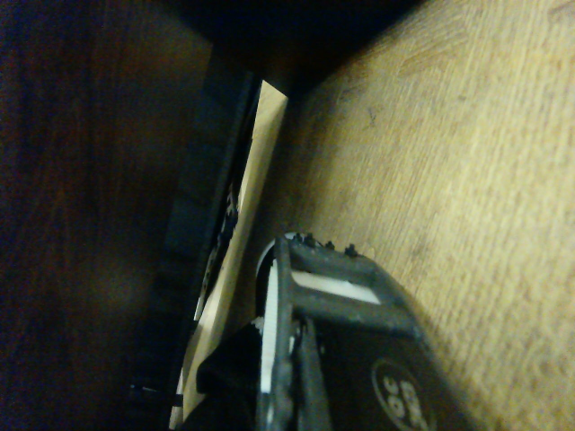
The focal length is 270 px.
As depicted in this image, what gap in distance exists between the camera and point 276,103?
0.343 meters

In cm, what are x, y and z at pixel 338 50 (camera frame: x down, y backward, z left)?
(-8.8, -17.6, -4.4)

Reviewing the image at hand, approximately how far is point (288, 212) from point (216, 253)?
285 mm

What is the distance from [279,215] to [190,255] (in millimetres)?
307

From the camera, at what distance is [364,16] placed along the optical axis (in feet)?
0.461

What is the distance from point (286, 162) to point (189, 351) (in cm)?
39.2

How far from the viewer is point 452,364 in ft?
0.205

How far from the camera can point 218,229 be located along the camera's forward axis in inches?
18.35

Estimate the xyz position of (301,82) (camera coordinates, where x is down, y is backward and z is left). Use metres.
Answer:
(-0.092, -0.235, -0.027)

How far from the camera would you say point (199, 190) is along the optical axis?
1.529 ft

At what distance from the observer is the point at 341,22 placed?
151 millimetres

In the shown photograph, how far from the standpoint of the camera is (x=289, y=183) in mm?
207

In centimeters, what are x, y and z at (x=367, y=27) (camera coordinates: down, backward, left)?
(-8.5, -14.6, -5.2)

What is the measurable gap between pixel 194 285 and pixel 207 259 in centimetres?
4.8

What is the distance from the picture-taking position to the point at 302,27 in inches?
6.63

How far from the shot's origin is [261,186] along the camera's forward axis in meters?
0.292

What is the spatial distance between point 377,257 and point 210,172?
403 millimetres
